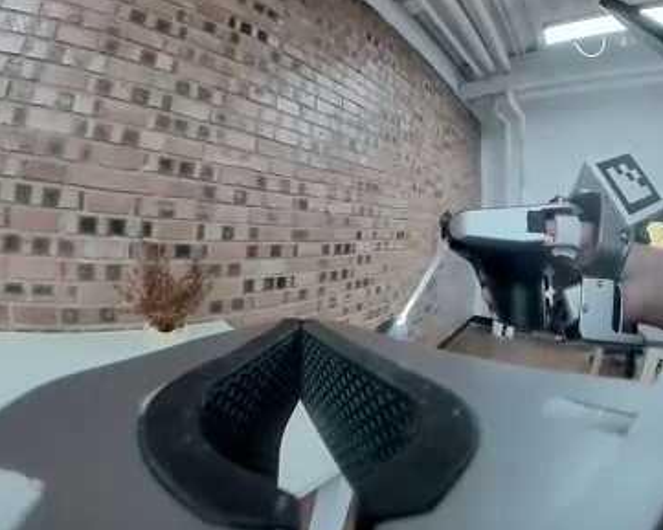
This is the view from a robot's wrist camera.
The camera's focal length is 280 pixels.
Compute the depth of the surface at column 276, row 173 in camera coordinates. [inches] A rough figure will do. -> The surface at column 276, row 173 lies at roughly 36 inches from the camera.
Compute the depth of the surface at column 305, row 222 in camera coordinates. [inches] A rough figure will do. -> The surface at column 305, row 222 lies at roughly 42 inches from the camera.
Compute the depth of the surface at column 250, row 169 in camera coordinates. [inches] A rough figure will do. -> The surface at column 250, row 169 lies at roughly 33 inches from the camera.
Compute the depth of the surface at column 109, row 164 in camera coordinates. [inches] A rough figure will do. -> The surface at column 109, row 164 lies at roughly 21 inches from the camera.
